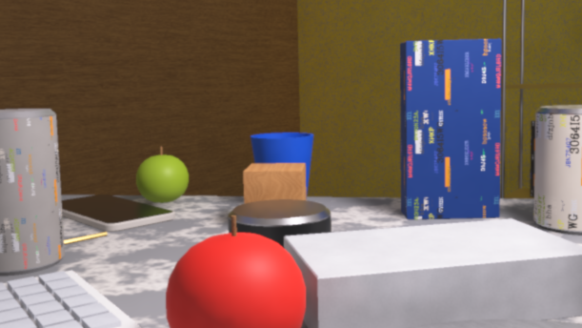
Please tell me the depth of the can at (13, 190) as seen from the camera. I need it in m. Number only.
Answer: 0.46
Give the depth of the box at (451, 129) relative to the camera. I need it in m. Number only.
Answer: 0.61
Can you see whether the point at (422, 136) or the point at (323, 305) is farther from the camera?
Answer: point at (422, 136)
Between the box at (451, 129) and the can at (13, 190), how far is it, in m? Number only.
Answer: 0.39
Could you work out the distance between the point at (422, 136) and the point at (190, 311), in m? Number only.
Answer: 0.38
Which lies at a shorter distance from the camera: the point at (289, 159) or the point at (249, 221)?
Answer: point at (249, 221)
